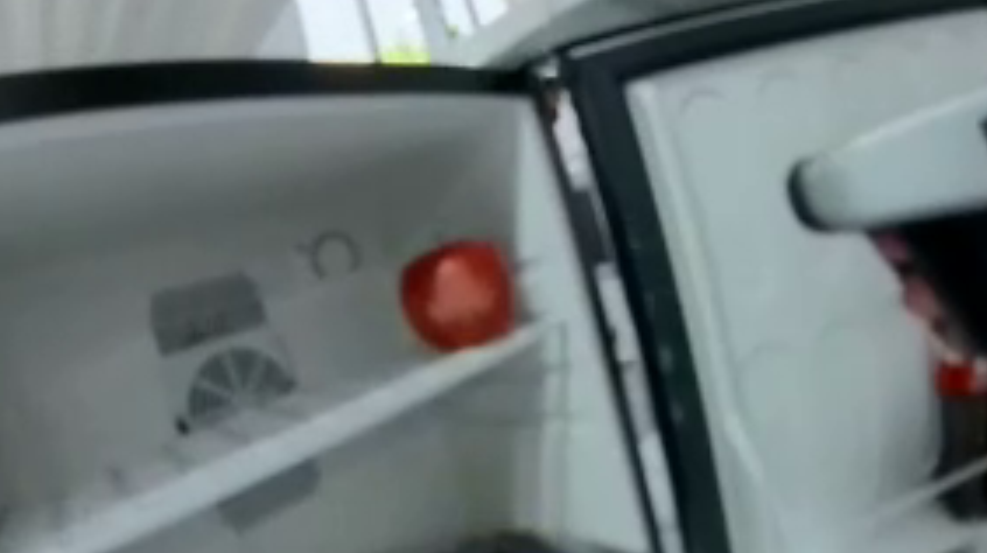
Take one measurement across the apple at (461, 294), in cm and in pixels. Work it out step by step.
Actual size ≈ 7.2 cm
Edges: (404, 307), (514, 283)
Size in pixels = √((514 - 404)² + (307 - 283)²) = 113 px
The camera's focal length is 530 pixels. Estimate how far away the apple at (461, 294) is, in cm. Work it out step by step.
Depth = focal length · actual size / size in pixels = 530 · 7.2 / 113 = 33.8 cm
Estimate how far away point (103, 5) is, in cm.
214.0
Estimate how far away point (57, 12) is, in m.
2.01
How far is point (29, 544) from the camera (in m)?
0.16
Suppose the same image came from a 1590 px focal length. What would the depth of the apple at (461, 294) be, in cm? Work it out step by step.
Depth = focal length · actual size / size in pixels = 1590 · 7.2 / 113 = 101.3 cm
